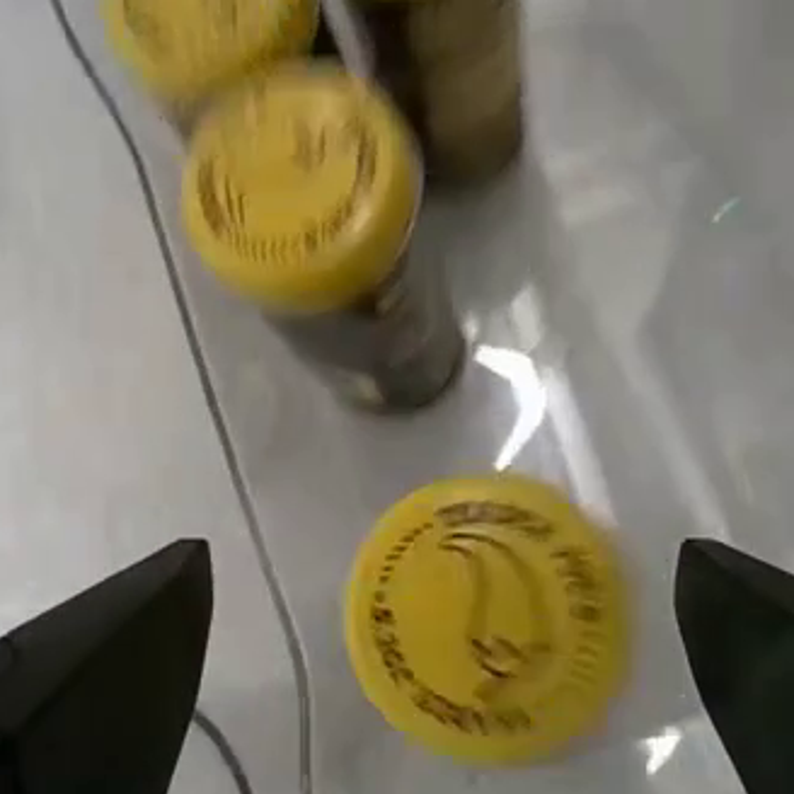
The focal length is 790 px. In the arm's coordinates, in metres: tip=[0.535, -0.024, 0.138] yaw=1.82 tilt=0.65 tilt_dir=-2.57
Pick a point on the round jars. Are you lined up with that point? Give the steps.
Round jars: at (485, 616)
Going straight down, the gripper lands at: (475, 592)
Offset right in the picture ≈ 0.002 m
Offset up in the picture ≈ -0.005 m
Picture right, in the arm's axes = (cos(yaw), sin(yaw)) = (cos(1.82), sin(1.82)) = (-0.247, 0.969)
Picture up, in the arm's axes = (-sin(yaw), cos(yaw)) = (-0.969, -0.247)
Move = offset right × picture right + offset up × picture up = 0.002 × (-0.247, 0.969) + (-0.005) × (-0.969, -0.247) = (0.004, 0.003) m
New position = tip + move = (0.535, -0.024) + (0.004, 0.003) = (0.539, -0.021) m
Distance to move = √(0.004² + 0.003²) = 0.005 m
Lined up (within 0.02 m)? 0.005 < 0.02, so yes
